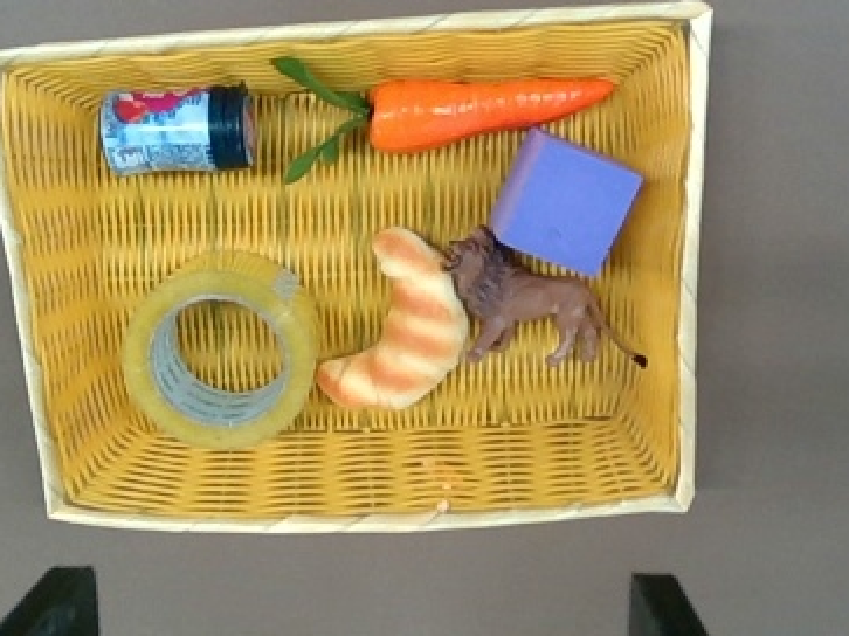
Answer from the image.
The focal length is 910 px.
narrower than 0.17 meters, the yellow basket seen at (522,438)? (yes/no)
No
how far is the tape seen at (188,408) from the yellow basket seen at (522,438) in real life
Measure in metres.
~0.209 meters
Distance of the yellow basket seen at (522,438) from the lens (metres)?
~0.578 meters
